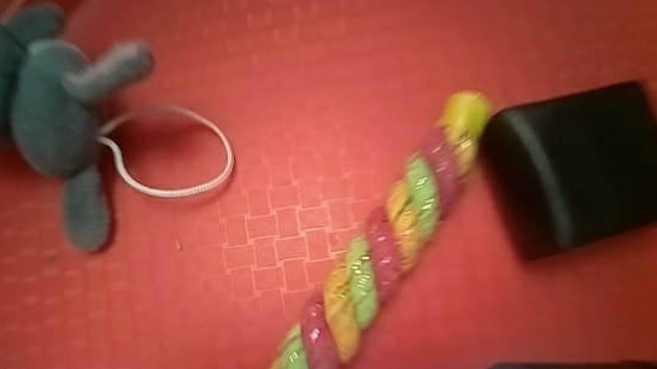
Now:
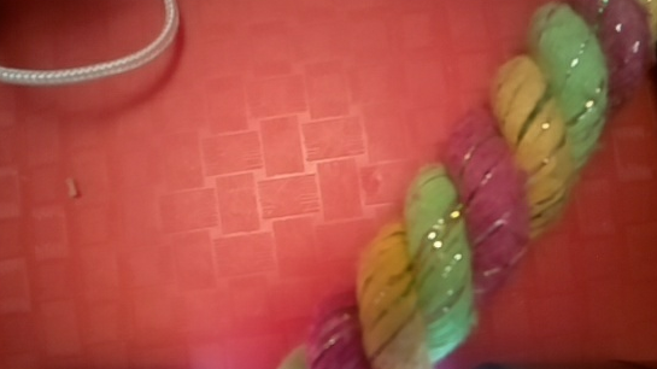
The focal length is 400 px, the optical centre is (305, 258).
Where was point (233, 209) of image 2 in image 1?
[263, 255]
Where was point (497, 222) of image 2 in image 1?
[384, 261]
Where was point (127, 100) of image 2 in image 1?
[207, 199]
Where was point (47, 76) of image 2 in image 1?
[173, 192]
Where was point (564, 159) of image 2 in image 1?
[416, 231]
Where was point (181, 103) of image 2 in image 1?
[235, 201]
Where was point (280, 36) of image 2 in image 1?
[286, 166]
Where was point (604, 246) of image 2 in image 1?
[458, 271]
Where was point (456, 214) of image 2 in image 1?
[366, 257]
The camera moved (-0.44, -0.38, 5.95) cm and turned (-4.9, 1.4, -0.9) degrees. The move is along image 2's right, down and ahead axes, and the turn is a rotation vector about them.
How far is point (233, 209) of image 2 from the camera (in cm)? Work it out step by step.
Same point in image 1: (263, 255)
Lens distortion: small
Corrected for the turn = (263, 255) rotated by (4.9, -1.4, 0.9) degrees = (253, 220)
Shift in x = 253 - 233 = 20 px
Pixels from centre = 253 - 305 = -52 px
Depth = (focal length * move right - pixels from centre * move ahead) / shift = (400 * (-0.44) - (-52) * 5.95) / 20 = (-176 - (-309.4)) / 20 = 133.4 / 20 = 6.7 cm
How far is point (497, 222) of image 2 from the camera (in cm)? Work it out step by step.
Same point in image 1: (384, 261)
Lens distortion: small
Corrected for the turn = (384, 261) rotated by (4.9, -1.4, 0.9) degrees = (374, 228)
Shift in x = 374 - 497 = -123 px
Pixels from centre = 374 - 305 = 69 px
Depth = (focal length * move right - pixels from centre * move ahead) / shift = (400 * (-0.44) - 69 * 5.95) / (-123) = (-176 - 410.55) / (-123) = -586.55 / (-123) = 4.8 cm
